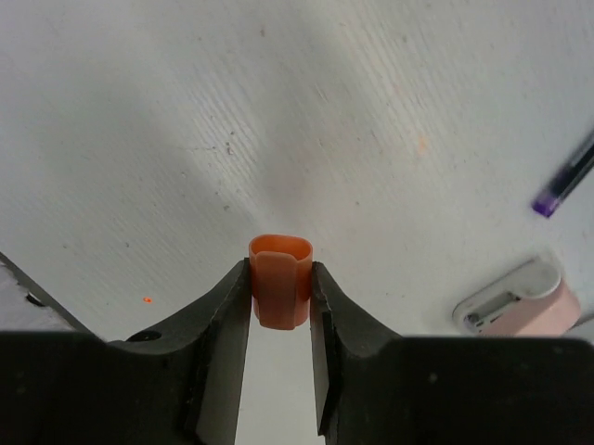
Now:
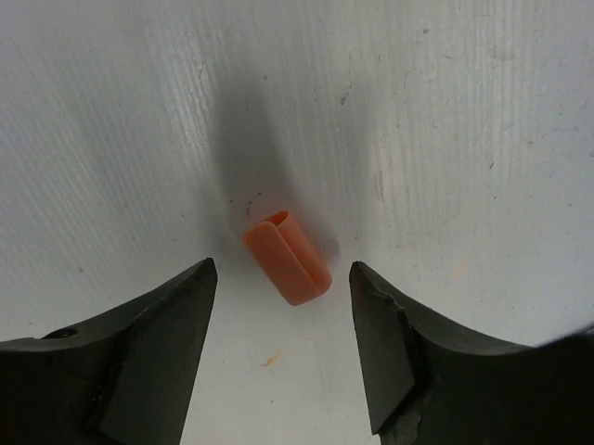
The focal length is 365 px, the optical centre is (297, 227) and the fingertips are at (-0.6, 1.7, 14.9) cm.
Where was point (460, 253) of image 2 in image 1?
[414, 126]
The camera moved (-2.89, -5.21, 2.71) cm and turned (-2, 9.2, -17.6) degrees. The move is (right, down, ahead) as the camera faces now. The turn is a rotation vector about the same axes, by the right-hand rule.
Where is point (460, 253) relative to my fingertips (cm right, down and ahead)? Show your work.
Match in image 1: (414, 126)
Lens distortion: small
With the camera's turn undone = (414, 126) rotated by (2, -9.2, 17.6) degrees = (379, 147)
Shift in y = 147 - 253 = -106 px
Pixels from centre = 147 - 227 = -80 px
Depth = (focal length * move down - pixels from centre * move ahead) / shift = (365 * (-5.21) - (-80) * 2.71) / (-106) = (-1901.65 - (-216.8)) / (-106) = -1684.85 / (-106) = 15.9 cm
Right of the camera = (x - centre x) * depth / focal length = (460 - 297) * 15.9 / 365 = 7.1 cm
Down from the camera = (y - centre y) * depth / focal length = (253 - 227) * 15.9 / 365 = 1.1 cm
From the fingertips = (right, down, depth) - fingertips = (7.1, 1.1, 15.9) - (-0.6, 1.7, 14.9) = (7.7, -0.6, 1.0) cm
Between the fingers? no
